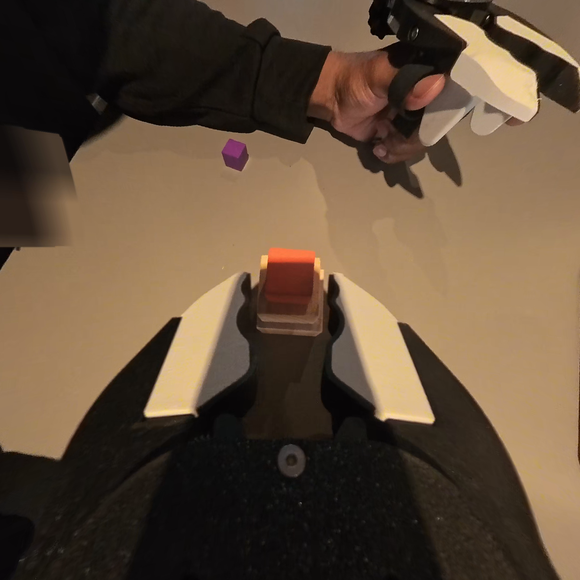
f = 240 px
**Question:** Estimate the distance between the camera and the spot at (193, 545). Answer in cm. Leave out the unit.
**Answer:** 3.8

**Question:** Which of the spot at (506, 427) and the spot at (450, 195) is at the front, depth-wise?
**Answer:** spot at (506, 427)

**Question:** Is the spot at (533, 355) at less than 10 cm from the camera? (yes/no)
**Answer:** No

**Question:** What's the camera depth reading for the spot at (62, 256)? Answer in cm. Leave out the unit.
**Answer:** 24.9

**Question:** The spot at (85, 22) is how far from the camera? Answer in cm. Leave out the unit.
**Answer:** 22.3

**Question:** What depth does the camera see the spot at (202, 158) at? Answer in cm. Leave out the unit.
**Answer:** 28.2

